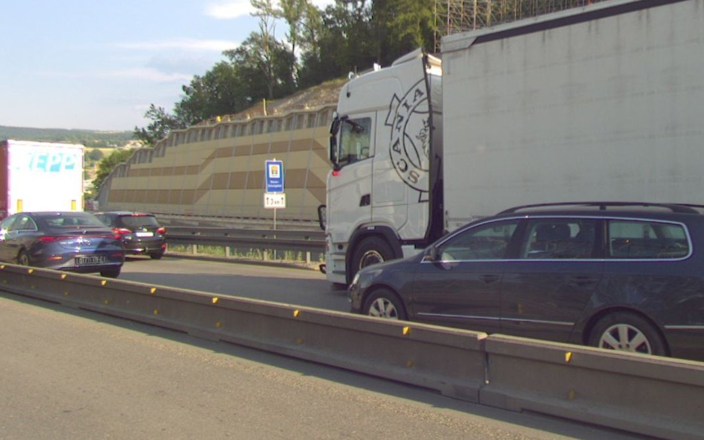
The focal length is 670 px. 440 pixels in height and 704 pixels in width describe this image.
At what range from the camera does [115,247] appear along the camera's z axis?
1448 centimetres

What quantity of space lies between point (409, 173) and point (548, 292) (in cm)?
504

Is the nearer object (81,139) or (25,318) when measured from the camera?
(25,318)

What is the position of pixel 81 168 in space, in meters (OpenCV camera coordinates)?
(-10.09, -1.91, 26.43)

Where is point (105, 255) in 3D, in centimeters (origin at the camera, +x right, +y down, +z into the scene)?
(-494, 70, 1421)

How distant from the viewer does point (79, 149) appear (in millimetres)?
26704

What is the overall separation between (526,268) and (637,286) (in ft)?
3.36

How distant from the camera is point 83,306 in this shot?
1047 cm

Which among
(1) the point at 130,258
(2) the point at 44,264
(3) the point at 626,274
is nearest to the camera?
(3) the point at 626,274

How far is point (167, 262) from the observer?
20.8 metres

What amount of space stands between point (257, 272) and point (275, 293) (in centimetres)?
445

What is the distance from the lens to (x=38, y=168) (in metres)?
25.7

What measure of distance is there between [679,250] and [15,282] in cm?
1179

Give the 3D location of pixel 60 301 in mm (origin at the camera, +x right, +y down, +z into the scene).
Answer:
(-4533, 1242, 11099)

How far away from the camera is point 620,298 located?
5.12m

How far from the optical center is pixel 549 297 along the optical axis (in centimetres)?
566

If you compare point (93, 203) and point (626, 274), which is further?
point (93, 203)

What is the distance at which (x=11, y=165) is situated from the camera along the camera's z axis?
987 inches

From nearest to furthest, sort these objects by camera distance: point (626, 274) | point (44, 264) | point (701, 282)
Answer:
point (701, 282) < point (626, 274) < point (44, 264)

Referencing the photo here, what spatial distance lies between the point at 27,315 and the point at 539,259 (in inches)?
303

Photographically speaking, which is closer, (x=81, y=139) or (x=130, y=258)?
(x=130, y=258)

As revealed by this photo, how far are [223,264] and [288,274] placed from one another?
3949 millimetres

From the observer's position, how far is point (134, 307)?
939 centimetres
